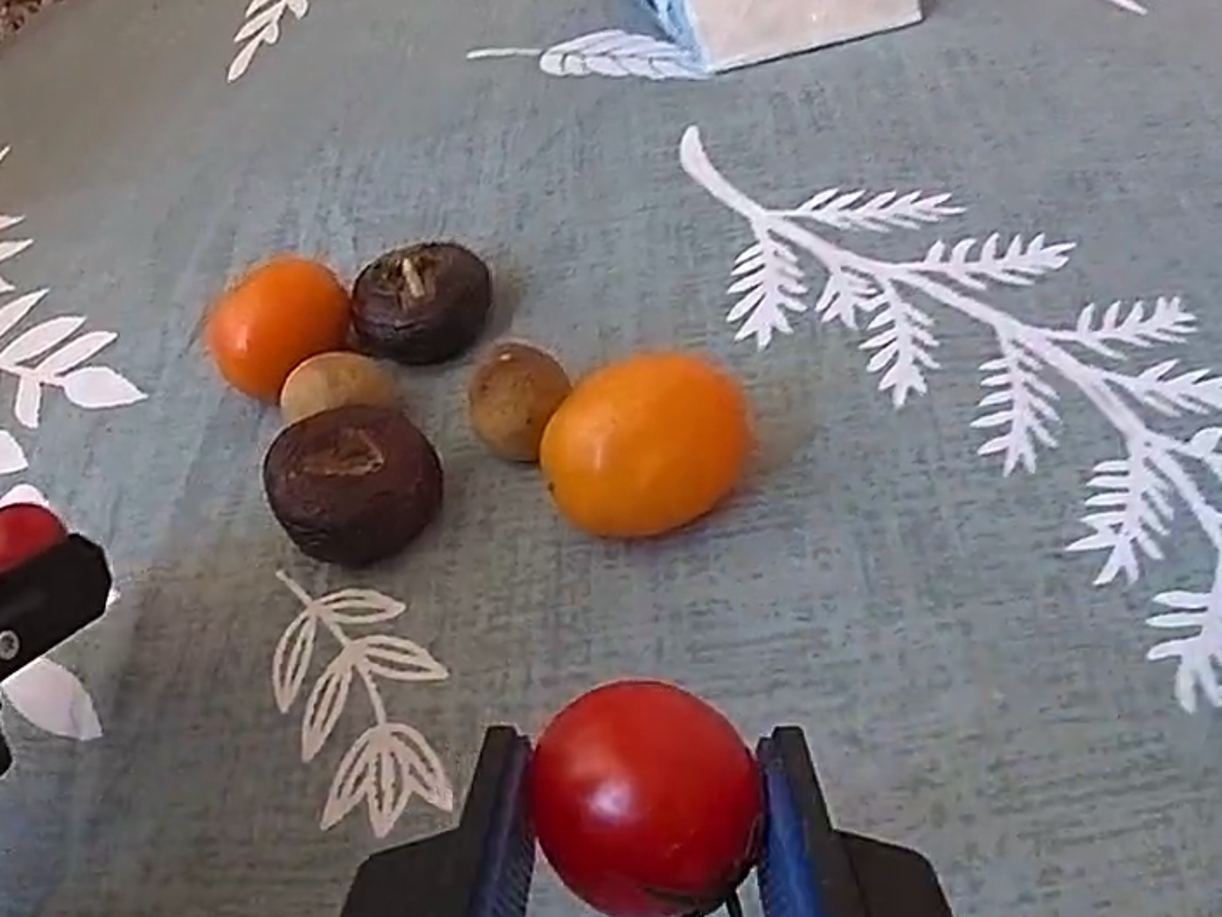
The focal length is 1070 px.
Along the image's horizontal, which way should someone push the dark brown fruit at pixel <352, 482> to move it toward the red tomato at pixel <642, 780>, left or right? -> right
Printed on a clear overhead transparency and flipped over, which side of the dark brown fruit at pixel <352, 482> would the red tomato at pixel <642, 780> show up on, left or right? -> left
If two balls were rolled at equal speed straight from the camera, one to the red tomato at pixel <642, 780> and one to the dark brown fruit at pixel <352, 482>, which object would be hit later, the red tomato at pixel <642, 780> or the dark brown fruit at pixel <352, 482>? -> the dark brown fruit
